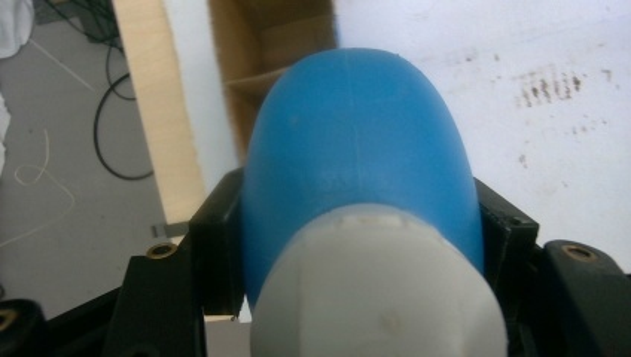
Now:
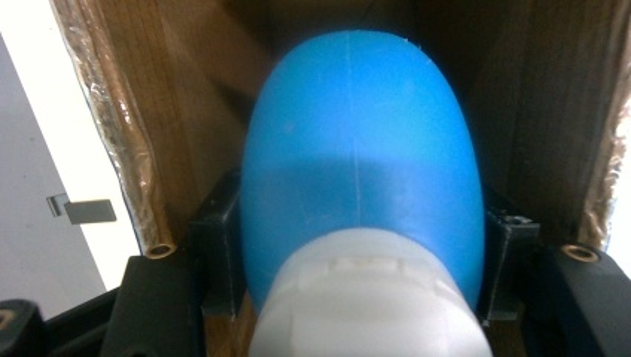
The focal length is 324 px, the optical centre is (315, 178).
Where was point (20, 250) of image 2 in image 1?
hidden
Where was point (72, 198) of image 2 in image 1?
[168, 222]
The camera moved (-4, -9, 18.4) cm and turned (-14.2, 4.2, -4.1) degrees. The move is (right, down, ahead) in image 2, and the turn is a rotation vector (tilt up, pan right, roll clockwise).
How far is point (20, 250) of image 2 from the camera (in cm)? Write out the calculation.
Match in image 1: hidden, so can't triangulate
Estimated depth ≈ 107.9 cm
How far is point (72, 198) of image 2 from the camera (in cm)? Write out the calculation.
Match in image 1: (168, 222)
Lens distortion: small
With the camera's turn undone = (168, 222) rotated by (14.2, -4.2, 4.1) degrees = (138, 129)
Shift in y = 129 − 198 = -69 px
Pixels from centre = 129 − 178 = -49 px
Depth = (focal length × move down − pixels from centre × move ahead) ÷ shift = (324 × (-9) − (-49) × 18.4) ÷ (-69) = (-2916 − (-901.6)) ÷ (-69) = -2014.4 ÷ (-69) = 29.2 cm
